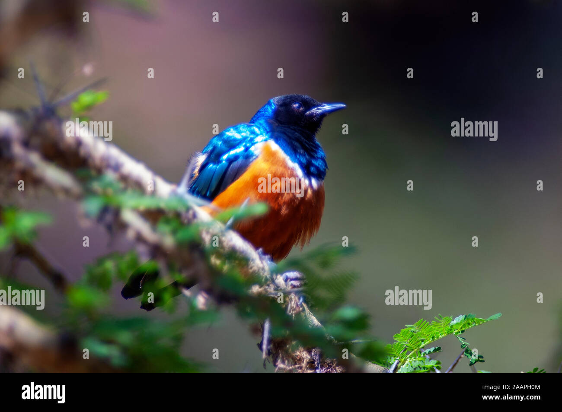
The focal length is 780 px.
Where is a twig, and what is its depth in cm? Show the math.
Location: (41, 265)
Endpoints: (15, 242), (67, 288)
Size in pixels = √((67 − 15)² + (288 − 242)²) = 69 px
True size ≈ 4.4 cm
Depth = focal length × true size ÷ size in pixels = 780 × 4.4 ÷ 69 = 49.7 cm
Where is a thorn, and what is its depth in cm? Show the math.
Location: (77, 93)
Endpoints: (52, 106), (106, 77)
Size in pixels = √((106 − 52)² + (106 − 77)²) = 61 px
True size ≈ 4.0 cm
Depth = focal length × true size ÷ size in pixels = 780 × 4.0 ÷ 61 = 51.1 cm
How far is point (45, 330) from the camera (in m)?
0.470
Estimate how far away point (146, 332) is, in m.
0.482
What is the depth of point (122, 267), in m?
0.505
